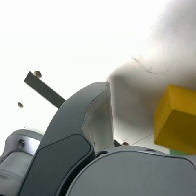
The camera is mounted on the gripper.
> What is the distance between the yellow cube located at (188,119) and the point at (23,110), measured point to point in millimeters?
201 mm
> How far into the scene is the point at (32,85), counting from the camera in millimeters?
195 mm
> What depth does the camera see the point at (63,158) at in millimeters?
67 mm
